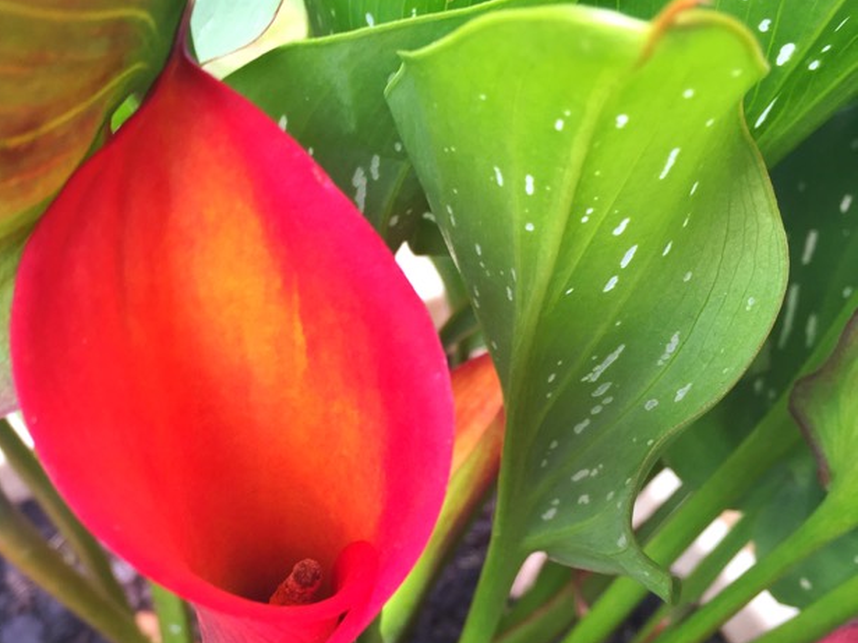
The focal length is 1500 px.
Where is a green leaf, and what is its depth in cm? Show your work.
Position in the image: (599, 246)
Edge pixels: (578, 7), (620, 568)
Apparent span = sqrt((620 - 578)^2 + (568 - 7)^2) = 563 px
True span: about 8.5 cm
Distance from the camera = focal length * true span / apparent span = 1500 * 8.5 / 563 = 22.6 cm
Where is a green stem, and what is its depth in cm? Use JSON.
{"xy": [631, 589], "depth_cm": 32.6}
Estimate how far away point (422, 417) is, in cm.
22.9
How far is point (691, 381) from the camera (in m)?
0.24
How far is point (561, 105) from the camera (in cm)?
20.2
